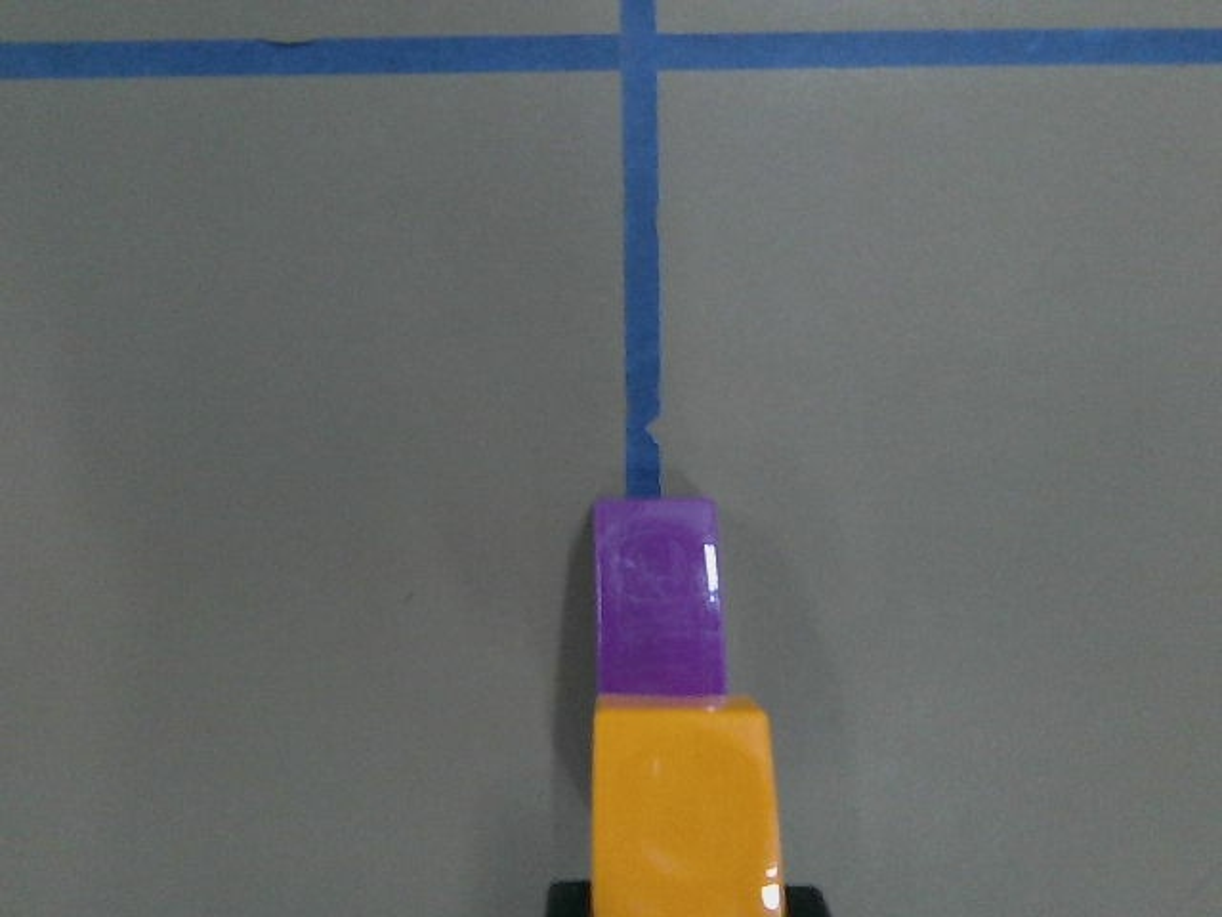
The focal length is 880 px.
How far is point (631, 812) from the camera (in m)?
0.15
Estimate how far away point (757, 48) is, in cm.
24.4
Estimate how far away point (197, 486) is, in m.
0.24
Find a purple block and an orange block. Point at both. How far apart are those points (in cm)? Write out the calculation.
Purple block: at (659, 597), depth ≈ 21.3 cm
Orange block: at (688, 803), depth ≈ 15.0 cm
Gap across the image ≈ 2.5 cm
Depth gap = 21.3 − 15.0 = 6.3 cm
Distance = √(gap across the image² + depth gap²) = √(2.5² + 6.3²) = 6.8 cm
